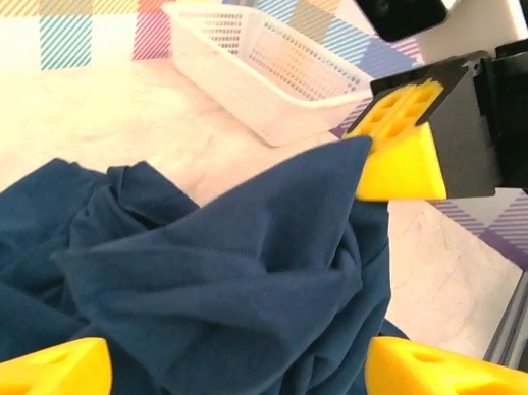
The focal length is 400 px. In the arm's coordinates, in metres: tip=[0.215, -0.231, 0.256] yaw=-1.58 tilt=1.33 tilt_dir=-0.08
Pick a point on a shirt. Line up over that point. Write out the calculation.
Shirt: at (220, 268)
Spot straight below the gripper: below the picture
Offset right in the picture: about 0.007 m
Offset up in the picture: about 0.069 m
Picture right, in the arm's axes = (cos(yaw), sin(yaw)) = (cos(-1.58), sin(-1.58)) = (-0.009, -1.000)
Picture up, in the arm's axes = (-sin(yaw), cos(yaw)) = (1.000, -0.009)
Move = offset right * picture right + offset up * picture up = 0.007 * (-0.009, -1.000) + 0.069 * (1.000, -0.009) = (0.069, -0.008) m
Target = tip + move = (0.215, -0.231) + (0.069, -0.008) = (0.284, -0.239) m
Distance to move = sqrt(0.069^2 + (-0.008)^2) = 0.069 m
Lined up before moving (within 0.02 m)? 0.069 >= 0.02, so no
